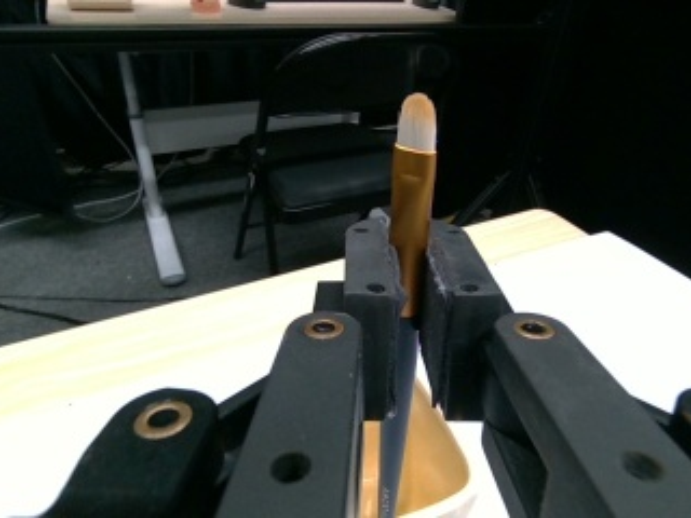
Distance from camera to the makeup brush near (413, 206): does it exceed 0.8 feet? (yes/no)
No

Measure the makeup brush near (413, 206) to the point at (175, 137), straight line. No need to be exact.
5 feet

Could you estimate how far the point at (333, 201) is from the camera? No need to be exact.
4 feet

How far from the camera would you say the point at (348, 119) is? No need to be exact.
5 feet

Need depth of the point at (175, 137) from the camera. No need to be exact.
5 feet

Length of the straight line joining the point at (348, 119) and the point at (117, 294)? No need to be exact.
3 feet

